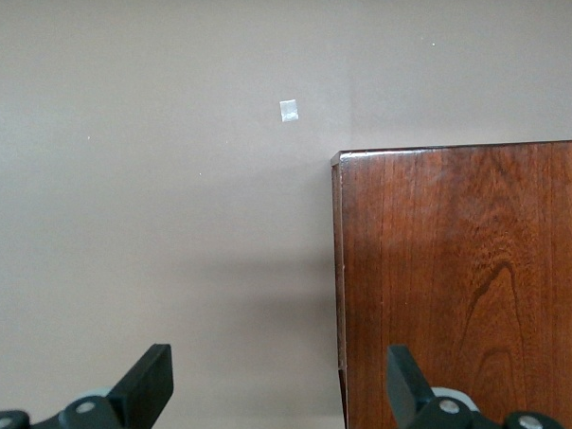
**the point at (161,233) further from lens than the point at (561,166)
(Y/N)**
Y

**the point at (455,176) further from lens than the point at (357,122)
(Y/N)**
N

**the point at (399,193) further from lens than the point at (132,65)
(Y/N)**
N

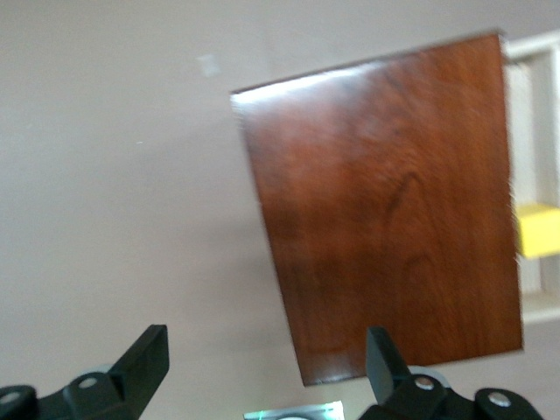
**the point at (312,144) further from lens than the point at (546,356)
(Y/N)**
N

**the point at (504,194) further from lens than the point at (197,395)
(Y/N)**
N

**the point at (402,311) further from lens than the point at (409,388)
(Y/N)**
Y

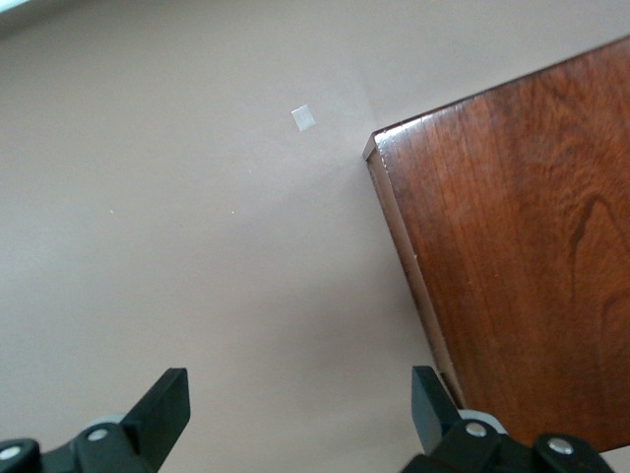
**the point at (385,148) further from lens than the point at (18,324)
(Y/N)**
N

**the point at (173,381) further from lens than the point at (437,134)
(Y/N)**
N

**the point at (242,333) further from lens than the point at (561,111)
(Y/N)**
Y

